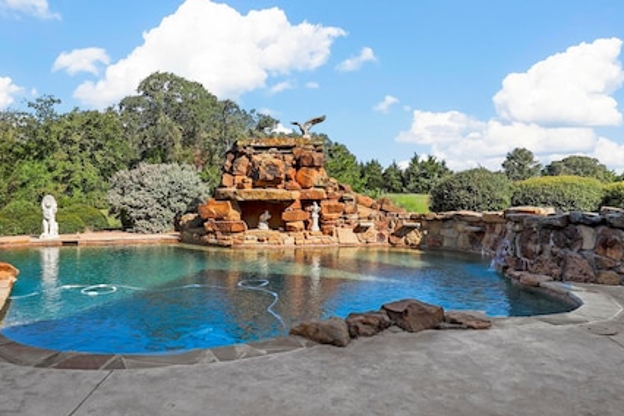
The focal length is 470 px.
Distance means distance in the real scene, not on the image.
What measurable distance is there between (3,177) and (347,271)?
18469 millimetres

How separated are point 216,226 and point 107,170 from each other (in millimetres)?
11730

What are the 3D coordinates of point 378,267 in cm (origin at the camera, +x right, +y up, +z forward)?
(161, -144, 1194)

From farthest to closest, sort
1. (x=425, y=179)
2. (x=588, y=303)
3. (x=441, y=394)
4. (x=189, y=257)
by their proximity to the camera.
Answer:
(x=425, y=179) > (x=189, y=257) > (x=588, y=303) > (x=441, y=394)

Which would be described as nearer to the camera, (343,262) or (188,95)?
(343,262)

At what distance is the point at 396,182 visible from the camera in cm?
3610

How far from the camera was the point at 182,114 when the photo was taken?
38.9 metres

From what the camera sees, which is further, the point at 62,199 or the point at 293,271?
the point at 62,199

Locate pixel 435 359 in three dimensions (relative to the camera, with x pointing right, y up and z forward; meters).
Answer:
(0.98, -1.20, 3.96)

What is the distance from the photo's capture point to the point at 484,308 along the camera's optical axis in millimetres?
7782

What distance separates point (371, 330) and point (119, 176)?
18.0 meters

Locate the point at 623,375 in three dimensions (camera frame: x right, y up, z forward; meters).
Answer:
(2.27, -1.22, 3.76)

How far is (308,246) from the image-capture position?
629 inches

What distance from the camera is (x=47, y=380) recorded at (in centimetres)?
329

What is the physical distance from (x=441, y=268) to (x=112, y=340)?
825 centimetres

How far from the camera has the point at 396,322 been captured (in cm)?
487

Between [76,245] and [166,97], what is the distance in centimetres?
2654

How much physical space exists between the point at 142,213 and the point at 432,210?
12.2 meters

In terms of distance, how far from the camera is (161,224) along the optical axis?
1878 cm

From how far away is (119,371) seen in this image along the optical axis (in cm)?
350

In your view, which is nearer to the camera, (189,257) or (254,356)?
(254,356)

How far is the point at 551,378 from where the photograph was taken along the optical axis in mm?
3649

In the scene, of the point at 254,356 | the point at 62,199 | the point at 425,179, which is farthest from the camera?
the point at 425,179
